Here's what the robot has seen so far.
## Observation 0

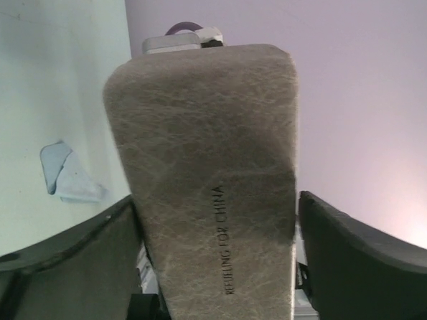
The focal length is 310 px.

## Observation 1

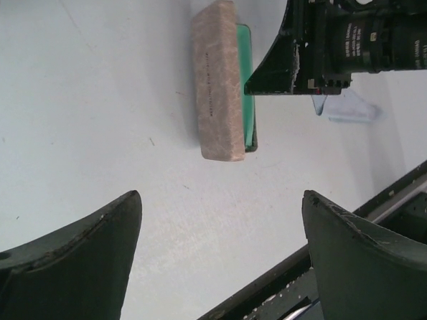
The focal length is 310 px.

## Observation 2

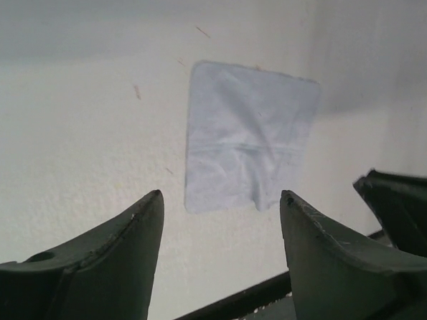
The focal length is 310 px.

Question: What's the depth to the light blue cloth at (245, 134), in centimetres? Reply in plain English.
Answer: Estimated at 28.2 cm.

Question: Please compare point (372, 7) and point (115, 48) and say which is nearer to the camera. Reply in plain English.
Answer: Point (115, 48) is closer to the camera.

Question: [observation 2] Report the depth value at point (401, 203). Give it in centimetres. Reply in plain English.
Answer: 22.8 cm or so.

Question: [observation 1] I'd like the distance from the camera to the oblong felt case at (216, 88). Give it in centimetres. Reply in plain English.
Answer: I'd say 32.0 cm.

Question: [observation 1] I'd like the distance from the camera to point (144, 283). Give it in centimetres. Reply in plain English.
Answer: 36.8 cm, roughly.

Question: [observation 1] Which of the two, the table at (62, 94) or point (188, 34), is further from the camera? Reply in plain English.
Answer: It's point (188, 34).

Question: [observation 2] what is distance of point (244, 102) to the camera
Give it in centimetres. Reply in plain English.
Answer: 26.9 cm, roughly.

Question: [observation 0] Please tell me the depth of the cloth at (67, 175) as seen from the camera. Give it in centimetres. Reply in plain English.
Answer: It's 43.7 cm away.

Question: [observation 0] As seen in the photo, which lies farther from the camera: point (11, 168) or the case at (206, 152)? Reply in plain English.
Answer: It's point (11, 168).

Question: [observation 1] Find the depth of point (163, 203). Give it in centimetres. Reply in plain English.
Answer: 37.1 cm.

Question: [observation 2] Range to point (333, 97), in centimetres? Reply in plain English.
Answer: I'd say 31.6 cm.

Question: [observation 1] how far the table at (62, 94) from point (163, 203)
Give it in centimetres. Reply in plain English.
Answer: Around 16.0 cm, point to point.

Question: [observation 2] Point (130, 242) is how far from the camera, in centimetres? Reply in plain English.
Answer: Around 9.5 cm.

